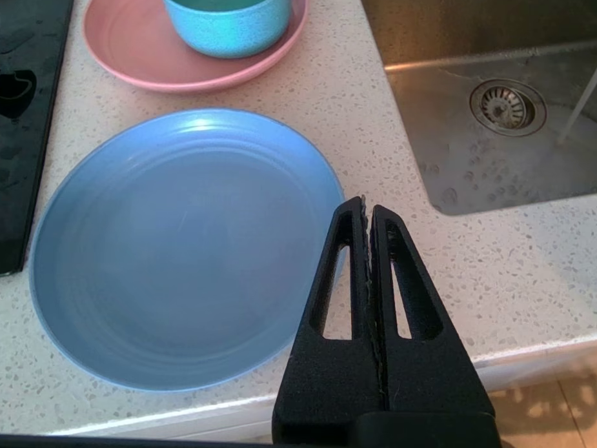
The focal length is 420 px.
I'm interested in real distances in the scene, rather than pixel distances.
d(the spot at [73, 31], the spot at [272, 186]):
0.28 metres
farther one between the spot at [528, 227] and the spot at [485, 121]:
The spot at [485, 121]
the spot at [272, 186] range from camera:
0.31 metres
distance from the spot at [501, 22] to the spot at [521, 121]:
0.16 metres
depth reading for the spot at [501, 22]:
0.64 metres
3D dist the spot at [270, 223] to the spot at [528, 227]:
0.19 metres
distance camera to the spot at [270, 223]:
0.30 metres
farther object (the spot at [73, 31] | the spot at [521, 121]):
The spot at [521, 121]
